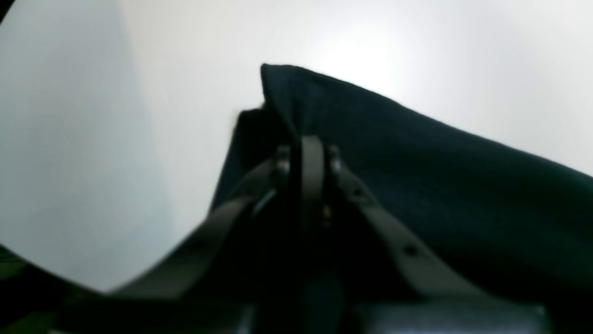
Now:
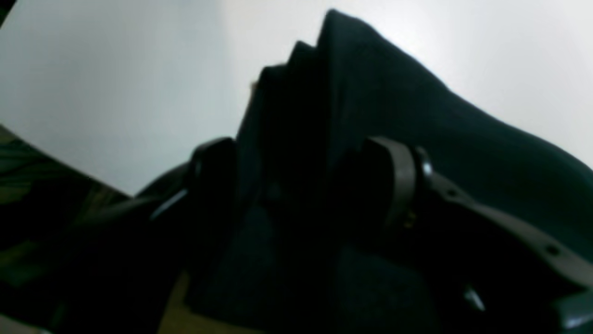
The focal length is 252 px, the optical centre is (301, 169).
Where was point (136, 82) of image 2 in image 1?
[59, 150]
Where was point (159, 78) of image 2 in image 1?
[81, 143]
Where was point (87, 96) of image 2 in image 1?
[10, 172]
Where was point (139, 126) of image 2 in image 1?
[63, 194]
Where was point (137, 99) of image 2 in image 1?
[61, 167]
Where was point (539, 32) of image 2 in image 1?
[464, 36]
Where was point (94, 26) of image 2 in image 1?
[14, 103]
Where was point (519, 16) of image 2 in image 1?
[441, 24]
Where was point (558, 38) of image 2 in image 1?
[486, 38]
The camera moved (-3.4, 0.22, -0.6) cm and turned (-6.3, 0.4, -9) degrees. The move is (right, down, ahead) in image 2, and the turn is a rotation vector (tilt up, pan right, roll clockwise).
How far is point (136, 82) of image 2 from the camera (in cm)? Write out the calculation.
Same point in image 1: (59, 150)
Lens distortion: small
Corrected for the turn = (59, 150) rotated by (6.3, -0.4, 9) degrees = (58, 82)
Parallax in x = 58 − 136 = -78 px
Pixels from centre = 58 − 301 = -243 px
Depth = (focal length × move right − pixels from centre × move ahead) ÷ parallax = (252 × (-3.4) − (-243) × (-0.6)) ÷ (-78) = (-856.8 − 145.8) ÷ (-78) = -1002.6 ÷ (-78) = 12.9 cm
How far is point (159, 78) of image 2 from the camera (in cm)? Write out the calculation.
Same point in image 1: (81, 143)
Lens distortion: small
Corrected for the turn = (81, 143) rotated by (6.3, -0.4, 9) degrees = (81, 79)
Parallax in x = 81 − 159 = -78 px
Pixels from centre = 81 − 301 = -220 px
Depth = (focal length × move right − pixels from centre × move ahead) ÷ parallax = (252 × (-3.4) − (-220) × (-0.6)) ÷ (-78) = (-856.8 − 132) ÷ (-78) = -988.8 ÷ (-78) = 12.7 cm
